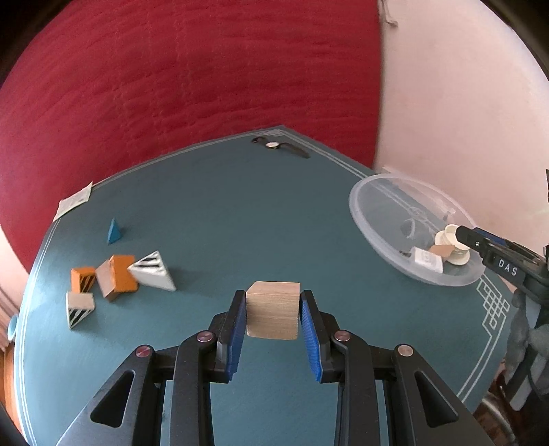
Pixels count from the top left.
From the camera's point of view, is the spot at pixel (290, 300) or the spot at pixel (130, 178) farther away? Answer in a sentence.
The spot at pixel (130, 178) is further away.

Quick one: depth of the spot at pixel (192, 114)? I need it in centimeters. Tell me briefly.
Roughly 49.7 cm.

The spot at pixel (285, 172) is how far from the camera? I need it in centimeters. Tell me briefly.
Maybe 38.6 cm.

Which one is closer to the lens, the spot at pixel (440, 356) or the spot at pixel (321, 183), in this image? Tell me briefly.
the spot at pixel (440, 356)

